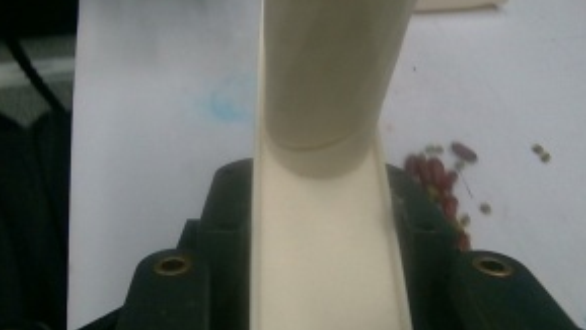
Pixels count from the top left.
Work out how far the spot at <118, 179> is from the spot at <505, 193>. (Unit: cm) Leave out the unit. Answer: 20.7
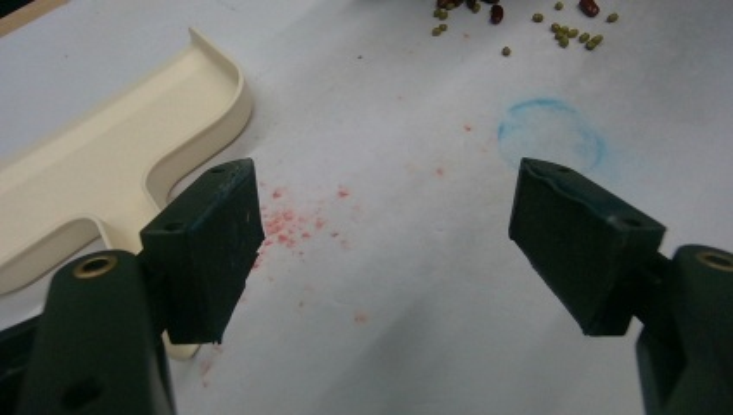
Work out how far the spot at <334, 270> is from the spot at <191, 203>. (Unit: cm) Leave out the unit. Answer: 8.1
